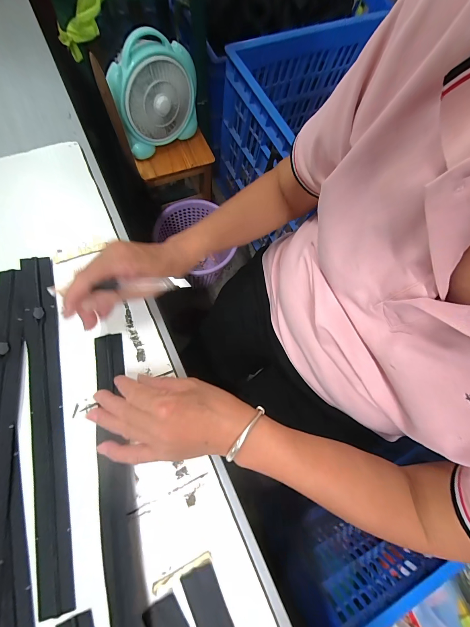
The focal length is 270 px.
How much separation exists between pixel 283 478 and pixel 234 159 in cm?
97.2

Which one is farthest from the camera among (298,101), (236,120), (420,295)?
(298,101)

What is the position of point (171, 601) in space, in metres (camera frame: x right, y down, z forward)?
(-0.060, 0.269, 0.268)

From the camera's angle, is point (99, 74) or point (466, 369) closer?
point (466, 369)

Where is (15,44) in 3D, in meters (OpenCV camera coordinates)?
(-0.351, -0.430, 0.405)

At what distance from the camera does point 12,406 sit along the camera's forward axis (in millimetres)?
284

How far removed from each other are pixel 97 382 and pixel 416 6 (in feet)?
1.322

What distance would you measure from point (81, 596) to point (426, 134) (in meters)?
0.470

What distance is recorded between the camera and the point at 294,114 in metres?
1.035

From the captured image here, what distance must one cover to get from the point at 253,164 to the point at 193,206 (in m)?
0.241

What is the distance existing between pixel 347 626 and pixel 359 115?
0.662m

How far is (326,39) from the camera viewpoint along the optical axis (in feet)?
2.573

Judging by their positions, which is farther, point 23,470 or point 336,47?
point 336,47

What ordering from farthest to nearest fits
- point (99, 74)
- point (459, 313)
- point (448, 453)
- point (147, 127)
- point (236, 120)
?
point (236, 120)
point (147, 127)
point (99, 74)
point (448, 453)
point (459, 313)

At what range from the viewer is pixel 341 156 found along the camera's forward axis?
0.245m

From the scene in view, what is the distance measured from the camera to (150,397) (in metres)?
0.259

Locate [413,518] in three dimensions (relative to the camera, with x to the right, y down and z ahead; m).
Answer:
(0.172, 0.196, 0.276)

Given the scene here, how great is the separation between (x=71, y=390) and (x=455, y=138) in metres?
0.389

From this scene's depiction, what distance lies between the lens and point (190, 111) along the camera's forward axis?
28.42 inches

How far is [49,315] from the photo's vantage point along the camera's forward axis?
31.2 cm

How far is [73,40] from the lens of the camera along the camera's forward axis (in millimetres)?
551

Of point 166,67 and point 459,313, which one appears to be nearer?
point 459,313

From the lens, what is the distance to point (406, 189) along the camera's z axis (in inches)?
7.80
